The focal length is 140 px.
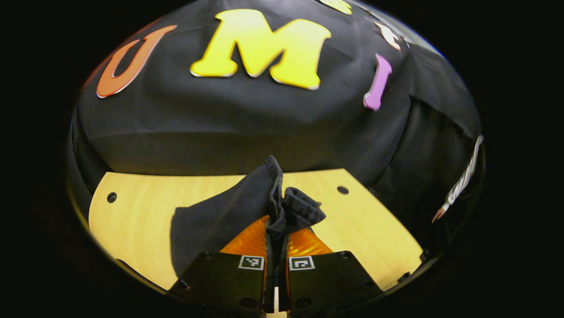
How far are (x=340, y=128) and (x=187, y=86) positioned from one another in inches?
19.29

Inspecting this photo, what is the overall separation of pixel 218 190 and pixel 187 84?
0.377 meters

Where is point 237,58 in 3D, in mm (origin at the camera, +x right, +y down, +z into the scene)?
(-103, -277, 237)

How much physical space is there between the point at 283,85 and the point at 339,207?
18.06 inches

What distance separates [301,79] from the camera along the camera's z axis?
0.311 m

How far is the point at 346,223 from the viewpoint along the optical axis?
1.215ft

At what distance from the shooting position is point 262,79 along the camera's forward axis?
29.2 centimetres

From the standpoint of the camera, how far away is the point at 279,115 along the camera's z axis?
36.8 cm

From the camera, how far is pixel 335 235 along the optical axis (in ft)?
1.093

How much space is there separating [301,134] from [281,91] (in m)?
0.165

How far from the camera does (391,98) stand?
0.384 meters

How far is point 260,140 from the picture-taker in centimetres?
41.2

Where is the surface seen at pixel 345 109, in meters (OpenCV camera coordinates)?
(0.214, -0.193, 0.406)

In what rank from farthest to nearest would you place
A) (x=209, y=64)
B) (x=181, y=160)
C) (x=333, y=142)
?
(x=333, y=142) → (x=181, y=160) → (x=209, y=64)

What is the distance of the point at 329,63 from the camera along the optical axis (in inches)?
11.52

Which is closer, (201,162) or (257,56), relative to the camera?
(257,56)

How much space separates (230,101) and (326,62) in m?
0.293

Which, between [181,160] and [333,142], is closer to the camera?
[181,160]

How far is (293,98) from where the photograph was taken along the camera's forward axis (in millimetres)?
347

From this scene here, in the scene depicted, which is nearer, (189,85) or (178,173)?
(189,85)

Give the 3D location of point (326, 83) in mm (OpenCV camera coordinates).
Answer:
(133, -255, 335)

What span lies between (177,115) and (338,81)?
1.509 ft

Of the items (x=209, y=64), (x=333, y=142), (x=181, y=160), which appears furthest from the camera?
(x=333, y=142)
